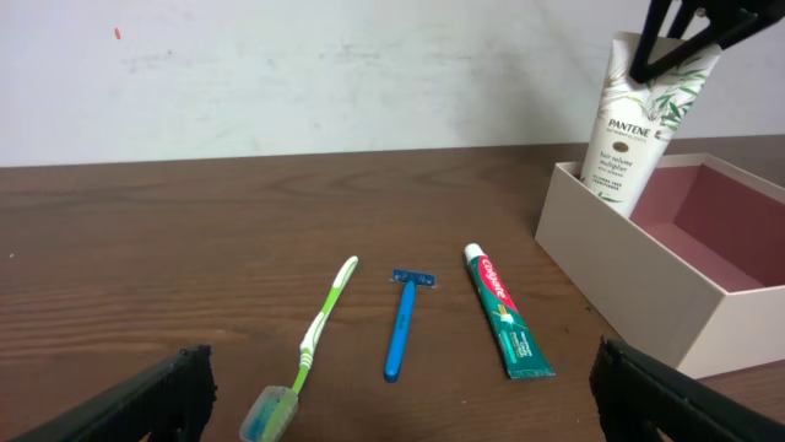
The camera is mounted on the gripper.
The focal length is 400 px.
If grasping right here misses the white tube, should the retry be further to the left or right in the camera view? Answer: Right
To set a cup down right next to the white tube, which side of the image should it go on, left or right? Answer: Right
